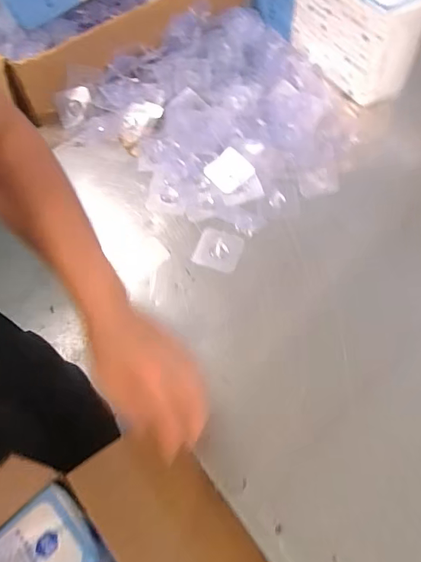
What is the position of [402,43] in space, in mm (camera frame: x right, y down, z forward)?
(266, -332, 602)

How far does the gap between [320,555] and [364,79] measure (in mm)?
605

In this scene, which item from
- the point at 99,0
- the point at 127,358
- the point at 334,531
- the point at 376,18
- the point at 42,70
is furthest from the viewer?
the point at 99,0

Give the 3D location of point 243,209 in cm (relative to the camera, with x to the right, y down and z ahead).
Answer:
(4.3, -9.7, 59.8)

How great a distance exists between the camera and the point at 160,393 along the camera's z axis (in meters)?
0.38

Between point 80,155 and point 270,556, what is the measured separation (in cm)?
54.6

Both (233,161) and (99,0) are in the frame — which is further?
(99,0)

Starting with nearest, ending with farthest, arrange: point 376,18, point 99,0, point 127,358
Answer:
point 127,358, point 376,18, point 99,0

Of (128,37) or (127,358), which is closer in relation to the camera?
(127,358)

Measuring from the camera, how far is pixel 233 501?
44.9 centimetres

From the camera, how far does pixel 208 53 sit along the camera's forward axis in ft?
2.20

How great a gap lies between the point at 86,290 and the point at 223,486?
23.1 centimetres

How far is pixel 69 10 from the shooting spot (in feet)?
2.62

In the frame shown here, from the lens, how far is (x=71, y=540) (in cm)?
45.5

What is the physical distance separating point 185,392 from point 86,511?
0.610 feet

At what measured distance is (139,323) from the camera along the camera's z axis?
1.331 ft

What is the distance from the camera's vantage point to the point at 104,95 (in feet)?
2.21

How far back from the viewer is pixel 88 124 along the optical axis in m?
0.67

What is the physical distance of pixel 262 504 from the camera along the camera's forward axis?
0.45 m

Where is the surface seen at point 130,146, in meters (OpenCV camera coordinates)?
(-0.122, -0.204, 0.657)

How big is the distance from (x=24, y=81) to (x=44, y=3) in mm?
240

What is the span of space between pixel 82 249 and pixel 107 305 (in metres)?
0.05

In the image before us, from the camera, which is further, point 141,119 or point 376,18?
point 141,119
